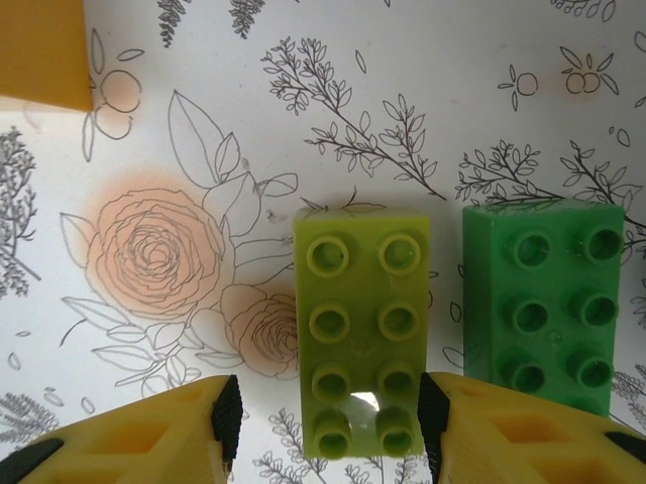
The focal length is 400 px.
Question: How far is the spot at (237,297) from where the picture was taken?
Answer: About 11.3 cm.

Question: How far is the spot at (35,347) from where the picture was taken?
Answer: About 11.6 cm.

Question: How far is the spot at (564,222) from where the picture was taken?
Answer: About 9.0 cm.

Question: How far is the spot at (205,369) from where the picture was taken?
Answer: About 11.8 cm.

Question: How far is the spot at (339,90) from where the picture was taken?
Answer: About 10.2 cm.

